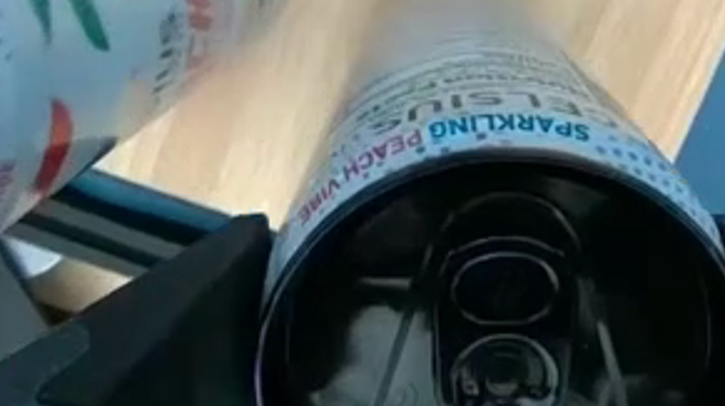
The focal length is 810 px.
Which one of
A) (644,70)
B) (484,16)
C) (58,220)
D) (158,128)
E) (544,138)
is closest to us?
(544,138)

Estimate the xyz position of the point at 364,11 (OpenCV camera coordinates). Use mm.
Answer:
(1, -54, 224)

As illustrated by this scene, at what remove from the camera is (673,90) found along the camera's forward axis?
21.7cm

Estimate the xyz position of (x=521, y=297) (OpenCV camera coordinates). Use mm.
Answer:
(18, 10, 89)

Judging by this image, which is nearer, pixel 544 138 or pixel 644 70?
pixel 544 138

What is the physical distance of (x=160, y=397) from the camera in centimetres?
7.2

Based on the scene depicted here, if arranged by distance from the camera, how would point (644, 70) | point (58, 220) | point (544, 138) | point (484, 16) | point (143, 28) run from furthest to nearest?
point (58, 220) > point (644, 70) > point (484, 16) > point (143, 28) > point (544, 138)

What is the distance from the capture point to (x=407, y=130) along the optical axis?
90 mm

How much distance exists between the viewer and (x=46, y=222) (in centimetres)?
29.3

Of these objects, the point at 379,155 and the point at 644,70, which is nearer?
the point at 379,155

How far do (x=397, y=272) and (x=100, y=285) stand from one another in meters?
0.241

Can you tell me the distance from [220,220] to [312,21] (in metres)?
0.092

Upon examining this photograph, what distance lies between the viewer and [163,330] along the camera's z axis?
0.246 feet

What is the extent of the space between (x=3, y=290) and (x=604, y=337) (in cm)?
26.8

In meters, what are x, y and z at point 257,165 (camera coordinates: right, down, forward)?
(-0.031, -0.012, 0.243)

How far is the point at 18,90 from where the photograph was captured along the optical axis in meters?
0.097

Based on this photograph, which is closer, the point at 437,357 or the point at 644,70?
the point at 437,357

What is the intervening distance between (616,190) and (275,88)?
6.39 inches

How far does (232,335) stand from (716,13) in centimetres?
17.6

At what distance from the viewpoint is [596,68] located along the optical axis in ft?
0.719

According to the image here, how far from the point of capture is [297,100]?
0.770ft

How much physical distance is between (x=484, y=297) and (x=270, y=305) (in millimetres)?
23

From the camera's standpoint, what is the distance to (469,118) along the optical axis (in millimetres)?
89
